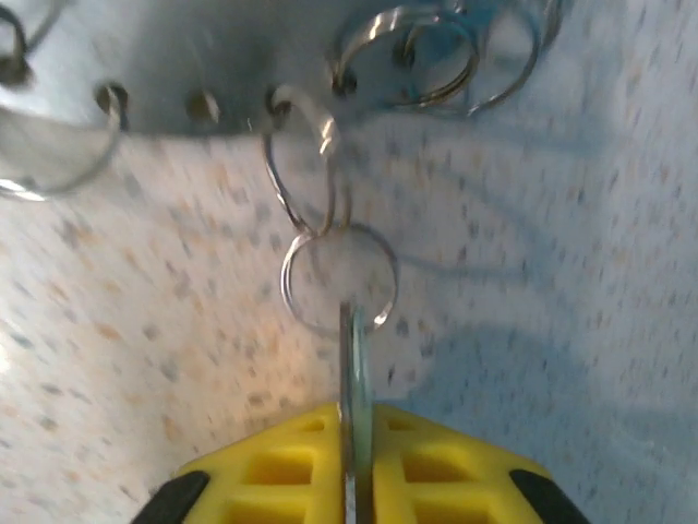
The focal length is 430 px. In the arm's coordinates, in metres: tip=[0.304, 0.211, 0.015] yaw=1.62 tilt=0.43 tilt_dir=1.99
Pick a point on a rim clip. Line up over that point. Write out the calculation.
Rim clip: at (326, 140)
Spot straight below the gripper: (348, 413)
Gap right in the image ~ -0.004 m
Gap up in the image ~ 0.059 m
Image right, in the arm's axes = (cos(yaw), sin(yaw)) = (cos(1.62), sin(1.62)) = (-0.049, 0.999)
Image up, in the arm's axes = (-sin(yaw), cos(yaw)) = (-0.999, -0.049)
Move = gap right * image right + gap up * image up = -0.004 * (-0.049, 0.999) + 0.059 * (-0.999, -0.049) = (-0.059, -0.007) m
Target = tip + move = (0.304, 0.211) + (-0.059, -0.007) = (0.245, 0.204) m
Distance to move = sqrt((-0.059)**2 + (-0.007)**2) = 0.059 m
Already lined up (within 0.02 m)? 0.059 >= 0.02, so no
